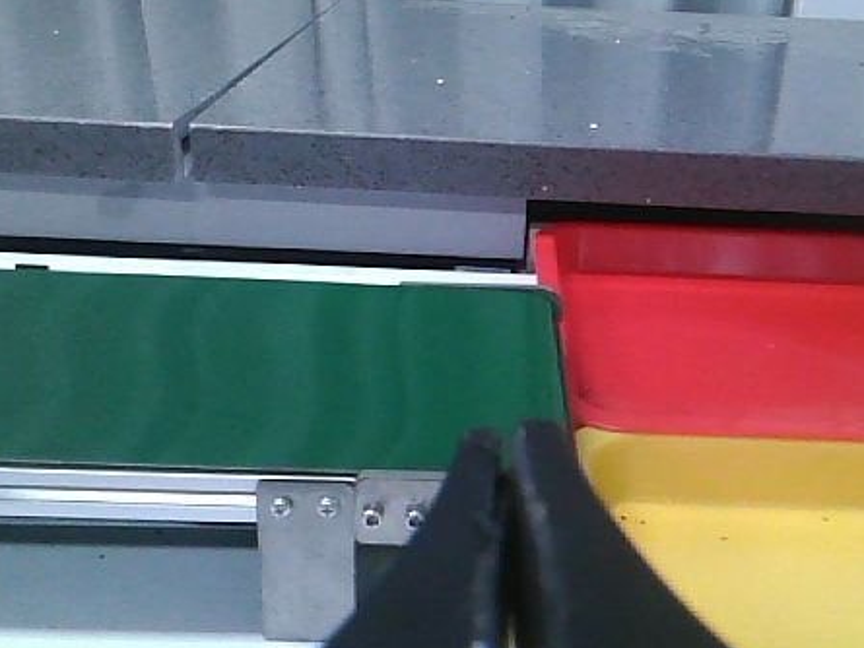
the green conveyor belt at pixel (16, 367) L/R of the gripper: Left
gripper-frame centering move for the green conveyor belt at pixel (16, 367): 7.7 inches to the left, then 4.3 inches down
